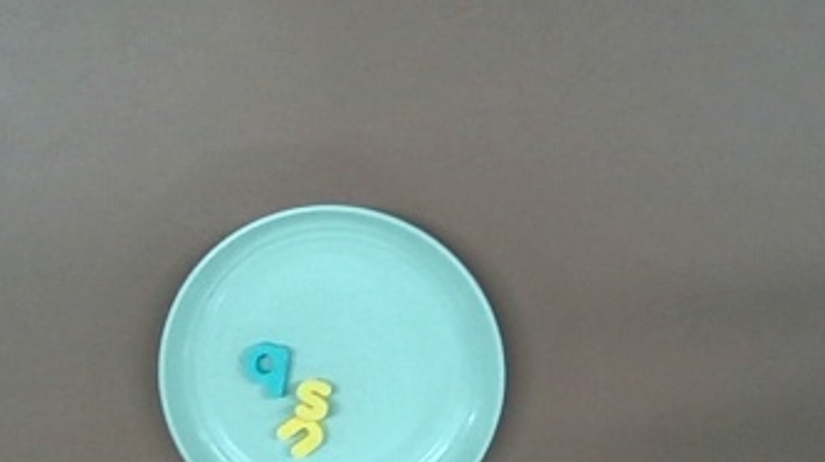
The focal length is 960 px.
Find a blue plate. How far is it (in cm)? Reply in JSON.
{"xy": [379, 315], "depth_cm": 56.1}
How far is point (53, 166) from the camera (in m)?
0.551
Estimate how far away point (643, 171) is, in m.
0.543
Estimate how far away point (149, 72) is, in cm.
53.7
